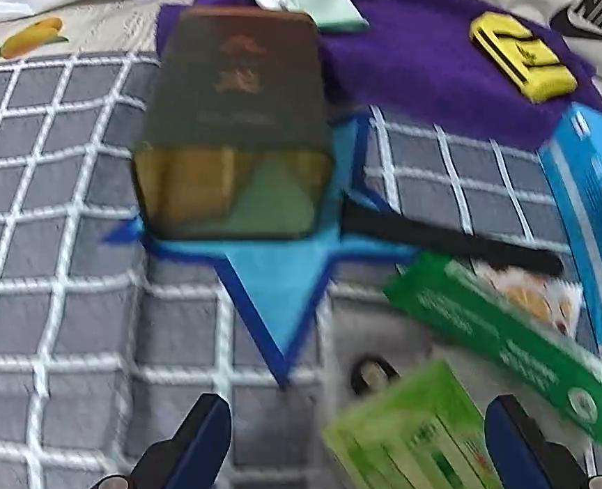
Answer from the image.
Could you estimate how far the surface at 584,208 is from the camera?
Answer:
8.6 inches
Give the depth of the surface at 286,377 relative to the camera.
Answer:
6.4 inches
The surface at 286,377 to the surface at 357,449, how far?
Answer:
1.8 inches
Where along the depth axis is the surface at 334,64, counting from the camera?
Answer:
9.7 inches
What distance separates the surface at 483,100 from the camera?
Answer:
9.9 inches
whats closer to the camera the surface at 357,449 or the surface at 173,346
Answer:
the surface at 357,449
